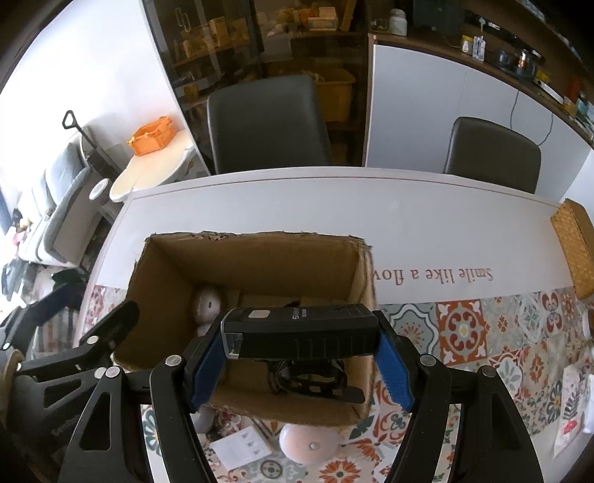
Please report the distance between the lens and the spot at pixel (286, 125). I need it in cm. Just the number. 66.5
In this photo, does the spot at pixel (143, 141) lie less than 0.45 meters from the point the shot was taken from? No
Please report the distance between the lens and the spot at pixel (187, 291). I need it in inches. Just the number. 11.6
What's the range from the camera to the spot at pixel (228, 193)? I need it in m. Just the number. 0.460
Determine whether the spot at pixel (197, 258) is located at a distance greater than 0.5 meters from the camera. No
